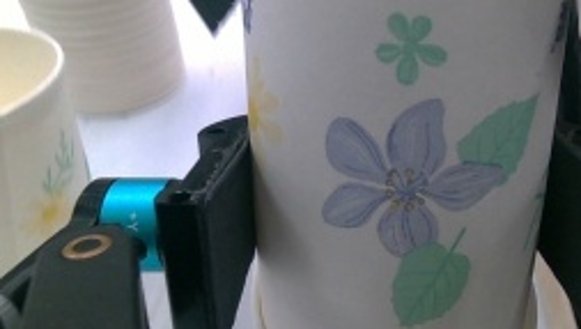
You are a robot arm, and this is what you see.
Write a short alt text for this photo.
Robot gripper holding a floral paper cup

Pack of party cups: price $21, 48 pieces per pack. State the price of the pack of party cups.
$21

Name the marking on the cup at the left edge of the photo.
A yellow flower with green sprigs

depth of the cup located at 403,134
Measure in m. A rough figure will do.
Looks like 0.07 meters.

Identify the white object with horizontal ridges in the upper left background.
It looks like a ribbed white cup or similar container.

